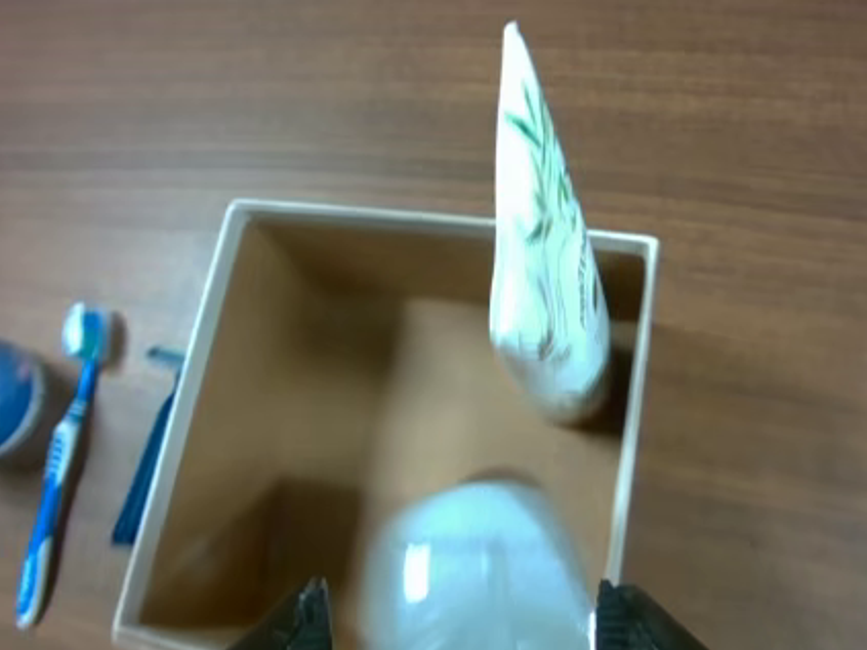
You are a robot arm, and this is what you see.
**Question:** What's the distance between the gripper's fingertips and the white Pantene sachet? (Unit: centimetres) A rough figure will do. Leave out the unit.
**Answer:** 10

**Question:** What's the distance between the gripper's fingertips and the box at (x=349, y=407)? (Unit: centimetres) A rough figure will do. Leave out the unit.
**Answer:** 28

**Question:** What's the distance between the gripper's fingertips and the toothbrush at (x=85, y=337)? (Unit: centimetres) A rough figure will do. Leave out the unit.
**Answer:** 39

